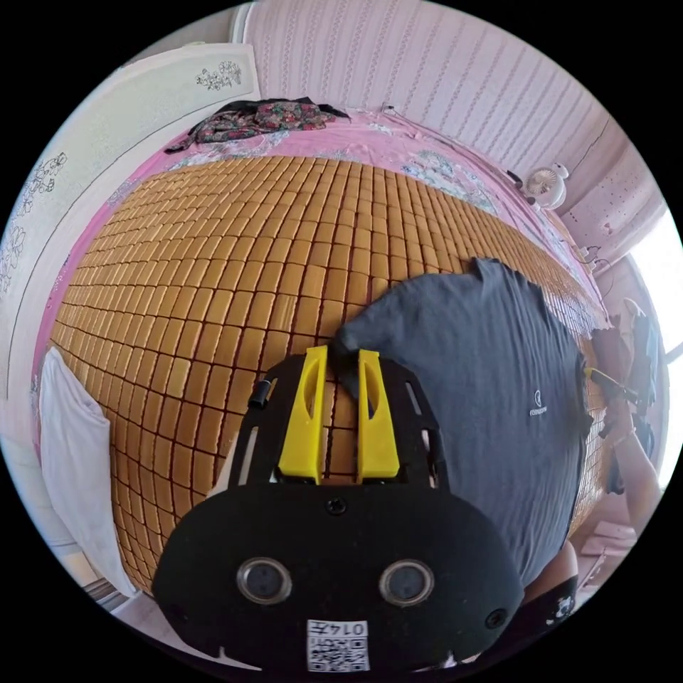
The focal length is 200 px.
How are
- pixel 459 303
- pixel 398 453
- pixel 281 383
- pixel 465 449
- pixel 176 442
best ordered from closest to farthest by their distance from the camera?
pixel 398 453 → pixel 281 383 → pixel 176 442 → pixel 465 449 → pixel 459 303

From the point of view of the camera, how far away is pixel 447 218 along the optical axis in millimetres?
336

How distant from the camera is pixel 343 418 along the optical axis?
0.19m

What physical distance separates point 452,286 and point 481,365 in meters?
0.12

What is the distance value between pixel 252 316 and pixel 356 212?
23.8 cm

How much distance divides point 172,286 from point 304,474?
28.5 centimetres

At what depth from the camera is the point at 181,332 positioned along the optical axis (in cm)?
18.7

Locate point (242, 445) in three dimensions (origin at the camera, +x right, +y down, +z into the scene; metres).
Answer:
(-0.038, 0.037, 0.065)

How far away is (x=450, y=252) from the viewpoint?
0.960ft

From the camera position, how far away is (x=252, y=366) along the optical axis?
0.19 metres

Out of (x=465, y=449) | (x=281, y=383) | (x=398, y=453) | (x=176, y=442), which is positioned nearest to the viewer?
(x=398, y=453)

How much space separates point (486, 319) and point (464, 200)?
39.5cm

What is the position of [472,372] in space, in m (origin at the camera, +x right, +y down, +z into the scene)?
(0.165, 0.031, 0.226)

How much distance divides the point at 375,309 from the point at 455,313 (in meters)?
0.12

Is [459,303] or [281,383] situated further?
[459,303]

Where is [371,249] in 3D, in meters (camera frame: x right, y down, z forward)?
(0.038, -0.138, 0.259)

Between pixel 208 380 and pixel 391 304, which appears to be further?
pixel 391 304

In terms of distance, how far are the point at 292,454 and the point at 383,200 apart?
40.7cm

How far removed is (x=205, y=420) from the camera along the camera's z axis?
16.4cm

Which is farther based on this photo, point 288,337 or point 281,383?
point 288,337

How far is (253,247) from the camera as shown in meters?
0.23

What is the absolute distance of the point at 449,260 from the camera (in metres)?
0.28

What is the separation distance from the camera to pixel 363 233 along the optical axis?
0.27 meters
